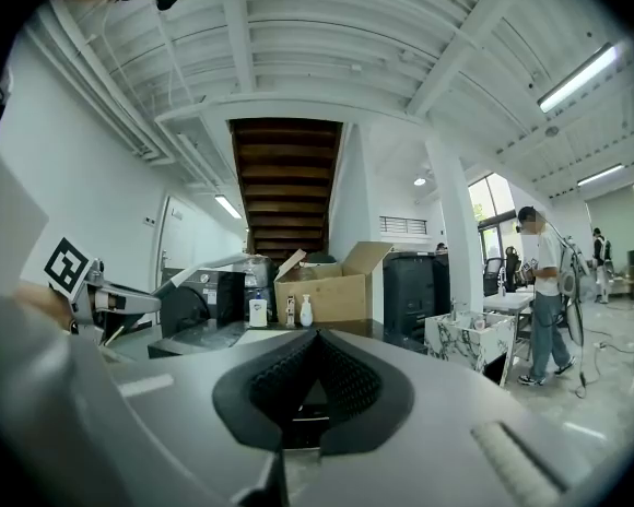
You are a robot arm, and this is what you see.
The point at (454, 236) is how far from the camera? 1.27 metres.
Which has the larger depth value, the point at (359, 238) or the point at (377, 242)? The point at (359, 238).
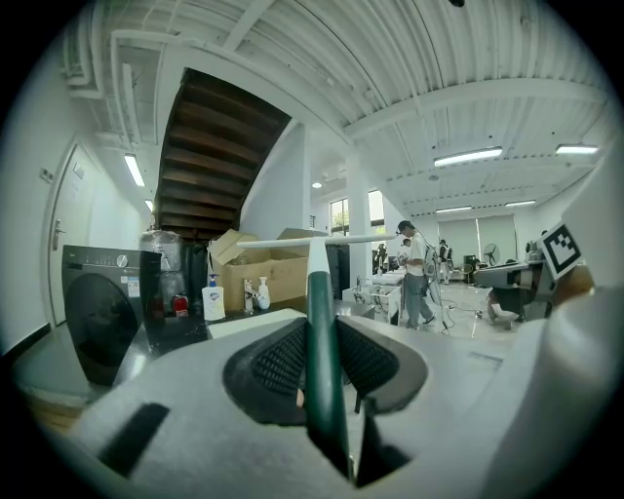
The point at (380, 222) is how far from the camera? 5.77 metres.
Which has the larger depth value, the point at (203, 163) or the point at (404, 212)? The point at (404, 212).
